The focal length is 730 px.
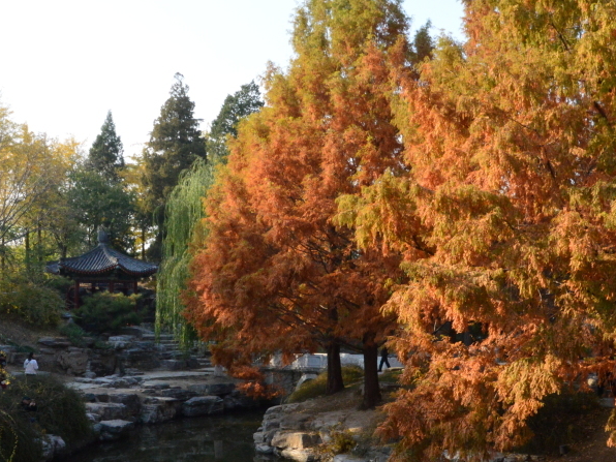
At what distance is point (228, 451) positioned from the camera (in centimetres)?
1436

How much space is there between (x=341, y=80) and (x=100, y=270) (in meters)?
17.9

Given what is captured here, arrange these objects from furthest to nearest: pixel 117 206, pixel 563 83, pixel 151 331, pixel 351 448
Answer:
pixel 117 206 → pixel 151 331 → pixel 351 448 → pixel 563 83

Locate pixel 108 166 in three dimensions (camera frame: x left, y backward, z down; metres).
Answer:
(12.01, -44.46, -3.81)

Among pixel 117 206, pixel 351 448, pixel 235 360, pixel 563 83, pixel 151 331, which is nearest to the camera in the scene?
pixel 563 83

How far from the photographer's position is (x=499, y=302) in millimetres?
7290

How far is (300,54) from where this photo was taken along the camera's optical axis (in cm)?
1438

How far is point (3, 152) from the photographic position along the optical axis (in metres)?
24.8

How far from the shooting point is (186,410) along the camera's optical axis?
61.8 ft

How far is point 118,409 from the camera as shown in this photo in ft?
53.6

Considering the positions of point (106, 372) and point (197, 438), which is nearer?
point (197, 438)

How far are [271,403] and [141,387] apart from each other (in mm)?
3877

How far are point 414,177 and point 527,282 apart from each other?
2.63 m

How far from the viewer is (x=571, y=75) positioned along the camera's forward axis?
7.70 meters

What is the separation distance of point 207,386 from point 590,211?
14538mm

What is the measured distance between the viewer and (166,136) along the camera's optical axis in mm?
38734

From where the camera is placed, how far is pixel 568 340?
24.0 ft

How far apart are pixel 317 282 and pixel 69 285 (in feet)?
59.4

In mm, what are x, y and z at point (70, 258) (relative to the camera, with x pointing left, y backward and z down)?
(9192, -28482, 1104)

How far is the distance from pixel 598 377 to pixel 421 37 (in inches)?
288

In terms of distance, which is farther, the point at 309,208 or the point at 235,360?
the point at 235,360

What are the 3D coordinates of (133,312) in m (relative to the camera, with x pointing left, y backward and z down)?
(6.30, -26.40, 2.97)
